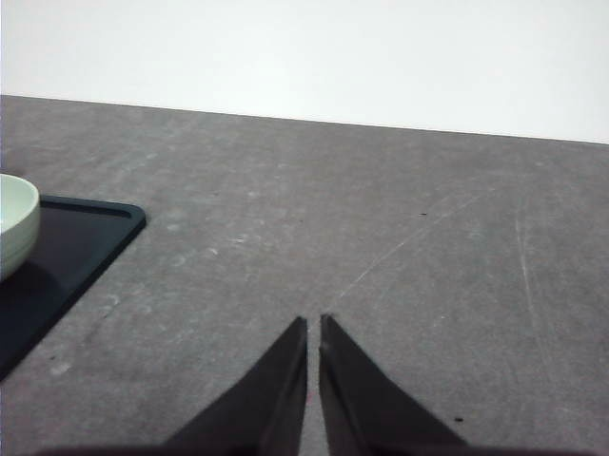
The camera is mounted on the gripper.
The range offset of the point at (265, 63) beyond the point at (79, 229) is 28.0 cm.
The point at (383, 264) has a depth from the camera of 37.6 cm.
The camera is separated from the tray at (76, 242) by 37.4 cm.
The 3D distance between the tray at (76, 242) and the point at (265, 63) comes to 42.2 cm.
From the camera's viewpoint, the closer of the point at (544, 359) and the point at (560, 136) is the point at (544, 359).
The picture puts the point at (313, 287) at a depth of 34.5 cm.
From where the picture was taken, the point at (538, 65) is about 62.7 cm away.
